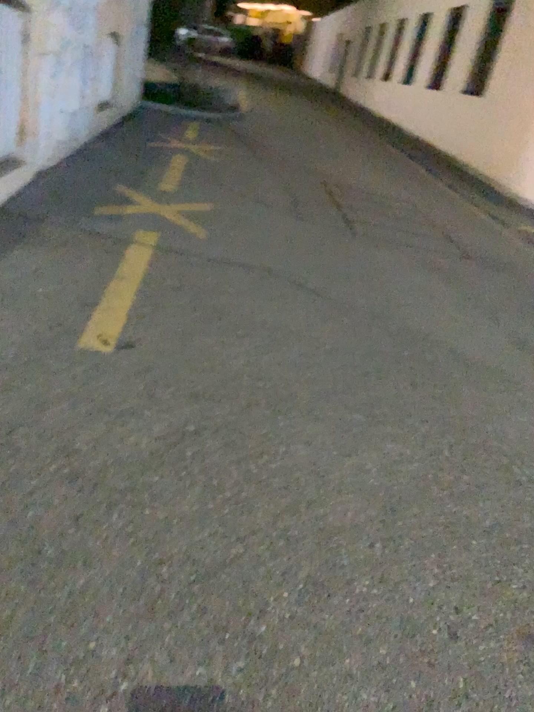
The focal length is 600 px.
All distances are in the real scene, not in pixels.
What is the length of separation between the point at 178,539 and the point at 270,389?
100 cm

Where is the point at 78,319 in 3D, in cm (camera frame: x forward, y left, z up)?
(280, 88, 13)

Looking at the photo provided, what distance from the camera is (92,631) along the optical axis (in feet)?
4.72

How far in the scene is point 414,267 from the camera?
493cm

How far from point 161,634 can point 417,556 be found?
881 millimetres

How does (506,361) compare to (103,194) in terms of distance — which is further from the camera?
(103,194)

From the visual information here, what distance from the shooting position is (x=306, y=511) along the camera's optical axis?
200 cm

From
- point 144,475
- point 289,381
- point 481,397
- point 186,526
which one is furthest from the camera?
point 481,397

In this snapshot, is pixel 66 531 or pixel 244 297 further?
pixel 244 297

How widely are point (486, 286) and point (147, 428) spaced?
3.66 meters

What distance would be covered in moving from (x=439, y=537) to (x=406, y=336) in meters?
1.73

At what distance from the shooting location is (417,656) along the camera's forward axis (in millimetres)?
1604

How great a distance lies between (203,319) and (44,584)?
1.79m

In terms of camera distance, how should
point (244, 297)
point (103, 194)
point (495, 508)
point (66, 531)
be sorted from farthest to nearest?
1. point (103, 194)
2. point (244, 297)
3. point (495, 508)
4. point (66, 531)

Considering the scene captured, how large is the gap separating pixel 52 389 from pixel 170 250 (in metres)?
1.86

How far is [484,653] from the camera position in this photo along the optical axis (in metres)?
1.67

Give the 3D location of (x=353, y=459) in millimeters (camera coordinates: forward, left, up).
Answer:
(2336, -341, -433)

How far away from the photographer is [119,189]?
4887mm

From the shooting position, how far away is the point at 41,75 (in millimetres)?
4094

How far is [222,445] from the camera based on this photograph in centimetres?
221

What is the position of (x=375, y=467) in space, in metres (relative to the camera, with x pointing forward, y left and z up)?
(2.32, -0.43, -0.46)

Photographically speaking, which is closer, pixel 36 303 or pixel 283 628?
pixel 283 628

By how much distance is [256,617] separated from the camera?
1585 mm
